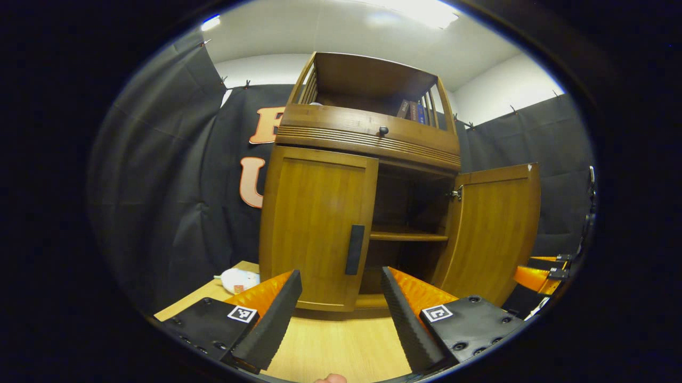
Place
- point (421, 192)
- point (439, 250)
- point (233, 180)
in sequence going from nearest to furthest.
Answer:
point (439, 250) → point (421, 192) → point (233, 180)

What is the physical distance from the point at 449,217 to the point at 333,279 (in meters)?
0.412

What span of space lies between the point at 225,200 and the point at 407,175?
3.320ft

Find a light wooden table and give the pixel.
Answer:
(341, 346)

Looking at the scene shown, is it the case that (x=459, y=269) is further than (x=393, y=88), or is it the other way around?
(x=393, y=88)

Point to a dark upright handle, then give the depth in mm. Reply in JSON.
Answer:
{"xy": [355, 249], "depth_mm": 391}

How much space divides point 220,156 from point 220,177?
0.148m

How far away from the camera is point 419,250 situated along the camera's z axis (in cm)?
62.6

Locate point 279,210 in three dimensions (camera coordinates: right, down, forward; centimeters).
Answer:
(-15.0, 4.5, 40.7)

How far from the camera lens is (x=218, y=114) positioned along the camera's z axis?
2.657ft

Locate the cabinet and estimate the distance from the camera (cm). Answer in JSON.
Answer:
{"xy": [362, 213], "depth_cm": 42.2}

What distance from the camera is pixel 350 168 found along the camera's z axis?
42.7 cm

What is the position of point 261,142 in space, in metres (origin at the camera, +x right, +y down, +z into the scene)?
(-0.455, -0.343, 0.882)

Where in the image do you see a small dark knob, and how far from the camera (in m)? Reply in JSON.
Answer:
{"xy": [383, 130], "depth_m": 0.422}

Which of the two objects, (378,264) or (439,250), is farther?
(378,264)

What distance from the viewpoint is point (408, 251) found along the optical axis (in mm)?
716

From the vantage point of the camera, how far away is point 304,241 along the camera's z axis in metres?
0.410

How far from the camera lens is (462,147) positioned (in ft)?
3.284

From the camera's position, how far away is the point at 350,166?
1.404 ft

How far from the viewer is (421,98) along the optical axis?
0.703 meters

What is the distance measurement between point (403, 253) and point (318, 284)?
527 millimetres
